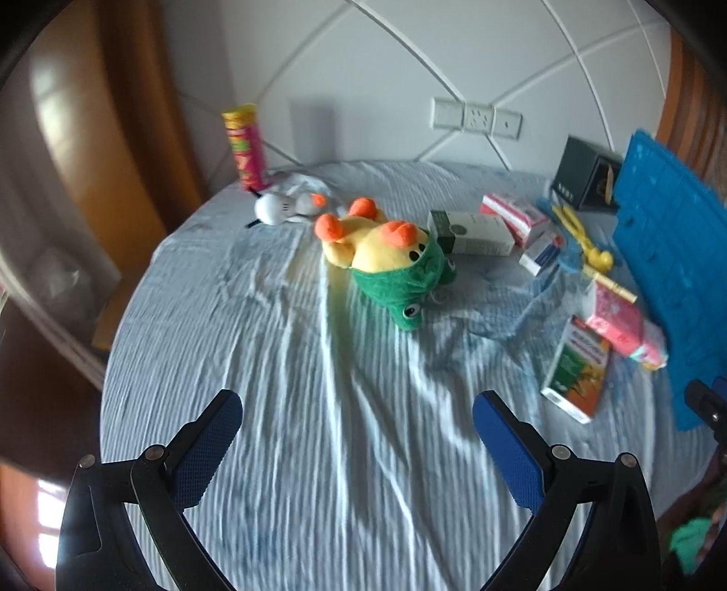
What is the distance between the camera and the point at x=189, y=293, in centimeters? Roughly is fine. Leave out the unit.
40
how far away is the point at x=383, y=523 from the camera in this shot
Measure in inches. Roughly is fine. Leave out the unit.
9
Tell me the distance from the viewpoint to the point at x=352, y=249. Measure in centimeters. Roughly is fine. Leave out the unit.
34
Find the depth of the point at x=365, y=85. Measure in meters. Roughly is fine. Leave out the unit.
0.50
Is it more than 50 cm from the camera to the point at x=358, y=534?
no
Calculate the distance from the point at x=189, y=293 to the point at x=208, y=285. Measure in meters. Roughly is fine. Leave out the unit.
0.04
